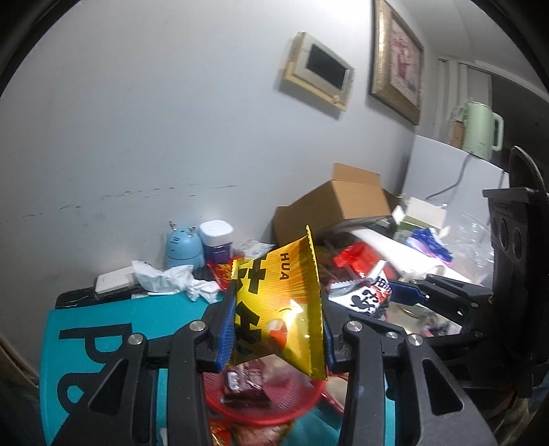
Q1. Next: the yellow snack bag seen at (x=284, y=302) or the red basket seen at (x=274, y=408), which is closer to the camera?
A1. the yellow snack bag

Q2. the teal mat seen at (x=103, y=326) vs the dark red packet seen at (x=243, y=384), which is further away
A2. the teal mat

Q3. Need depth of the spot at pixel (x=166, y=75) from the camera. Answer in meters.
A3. 0.276 m

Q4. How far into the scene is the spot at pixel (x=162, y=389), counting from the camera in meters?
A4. 0.208 m

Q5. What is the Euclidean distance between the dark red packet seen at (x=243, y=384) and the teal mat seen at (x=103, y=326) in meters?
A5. 0.278 m

